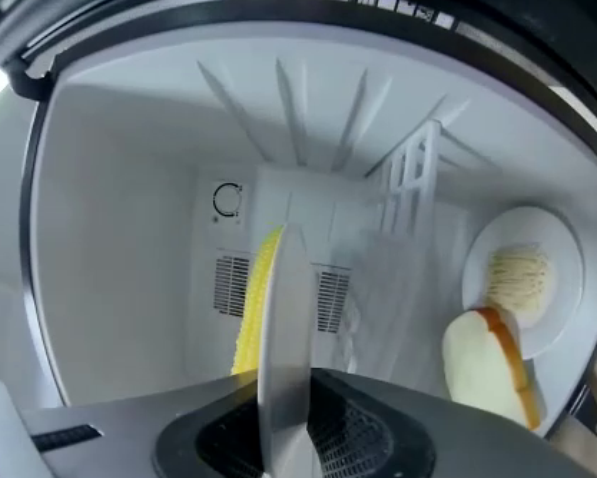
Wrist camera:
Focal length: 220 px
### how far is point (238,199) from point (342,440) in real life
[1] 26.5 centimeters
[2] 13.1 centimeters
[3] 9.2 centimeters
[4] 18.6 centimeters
1

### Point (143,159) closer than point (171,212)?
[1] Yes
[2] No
1

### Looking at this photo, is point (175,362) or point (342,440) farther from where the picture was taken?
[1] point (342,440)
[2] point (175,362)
2

